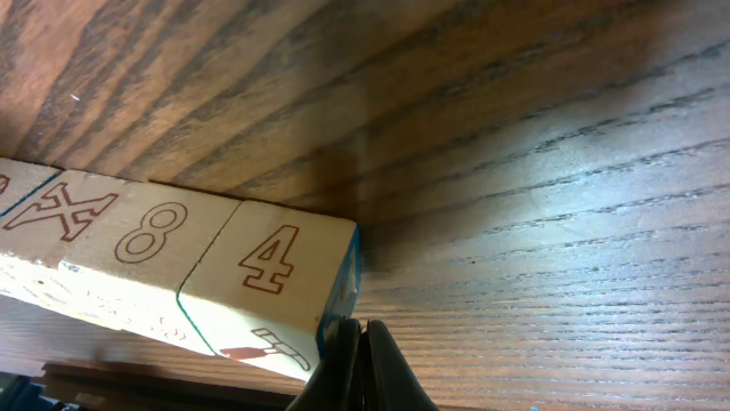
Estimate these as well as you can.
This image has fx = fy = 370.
the spot at x=663, y=356 depth (from camera): 4 inches
the spot at x=554, y=267 distance from viewpoint: 3 inches
depth reading for the spot at x=273, y=184: 3 inches
the spot at x=665, y=231 depth: 3 inches
the spot at x=389, y=182 z distance from camera: 3 inches
camera range to the spot at x=557, y=223: 3 inches
